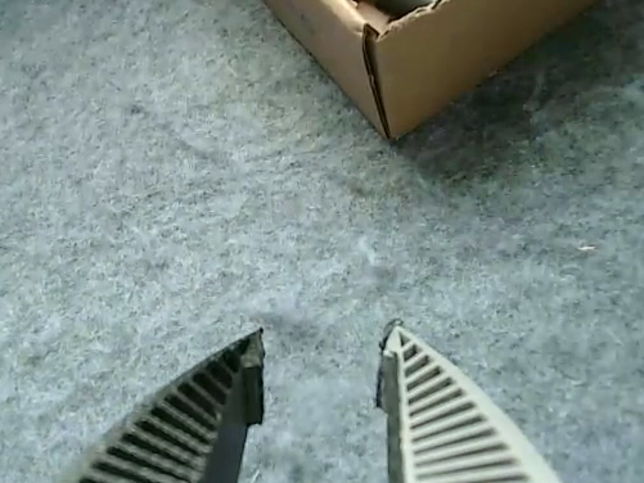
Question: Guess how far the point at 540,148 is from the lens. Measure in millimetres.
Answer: about 177 mm

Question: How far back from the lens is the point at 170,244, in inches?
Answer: about 7.7 in

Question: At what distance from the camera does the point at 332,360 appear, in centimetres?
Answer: about 16.7 cm

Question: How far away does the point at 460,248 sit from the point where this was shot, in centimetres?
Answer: about 17.1 cm

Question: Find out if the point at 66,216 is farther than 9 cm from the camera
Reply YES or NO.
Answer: YES

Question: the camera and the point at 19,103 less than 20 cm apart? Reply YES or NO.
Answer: NO

